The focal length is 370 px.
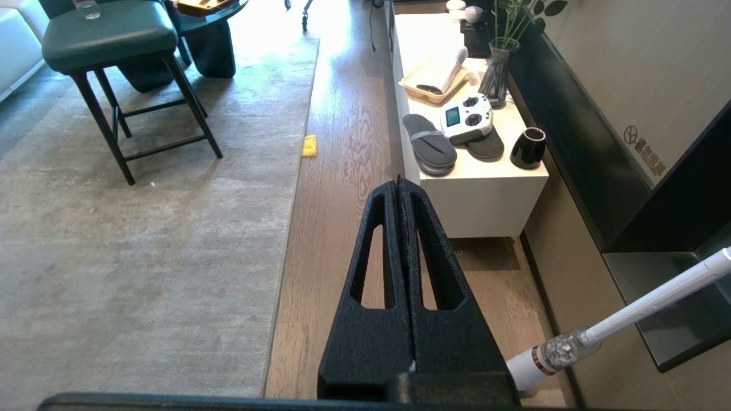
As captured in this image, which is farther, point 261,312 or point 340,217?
point 340,217

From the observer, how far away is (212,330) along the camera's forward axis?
1.181 meters

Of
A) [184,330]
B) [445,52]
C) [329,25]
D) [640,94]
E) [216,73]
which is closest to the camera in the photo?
[640,94]

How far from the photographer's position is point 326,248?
4.556 ft

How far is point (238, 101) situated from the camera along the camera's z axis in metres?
2.045

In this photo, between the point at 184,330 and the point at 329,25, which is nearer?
the point at 184,330

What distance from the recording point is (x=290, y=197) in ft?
5.114

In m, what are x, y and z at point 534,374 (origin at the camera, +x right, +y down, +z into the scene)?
(0.453, 0.447, 0.947)

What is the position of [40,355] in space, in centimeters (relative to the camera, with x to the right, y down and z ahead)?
(-100.4, 47.5, 113.8)

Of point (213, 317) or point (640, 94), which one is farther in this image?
point (213, 317)

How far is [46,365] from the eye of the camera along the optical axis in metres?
1.117

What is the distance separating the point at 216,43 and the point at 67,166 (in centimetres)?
97.6

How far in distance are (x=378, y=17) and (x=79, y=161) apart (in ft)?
7.253

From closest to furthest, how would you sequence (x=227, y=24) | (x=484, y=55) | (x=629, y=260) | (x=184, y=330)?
(x=629, y=260), (x=184, y=330), (x=484, y=55), (x=227, y=24)

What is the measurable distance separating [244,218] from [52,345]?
72.1cm

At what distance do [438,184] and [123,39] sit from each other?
1166mm

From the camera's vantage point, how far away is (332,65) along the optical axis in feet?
7.598

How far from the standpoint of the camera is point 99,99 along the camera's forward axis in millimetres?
2103

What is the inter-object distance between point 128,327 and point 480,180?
1218mm

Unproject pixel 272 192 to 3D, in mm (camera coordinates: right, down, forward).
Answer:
(-385, -50, 1580)

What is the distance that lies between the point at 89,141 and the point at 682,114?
2.311m

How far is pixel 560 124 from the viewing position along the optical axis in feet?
3.721

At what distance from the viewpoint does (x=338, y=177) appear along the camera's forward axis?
164.5 cm
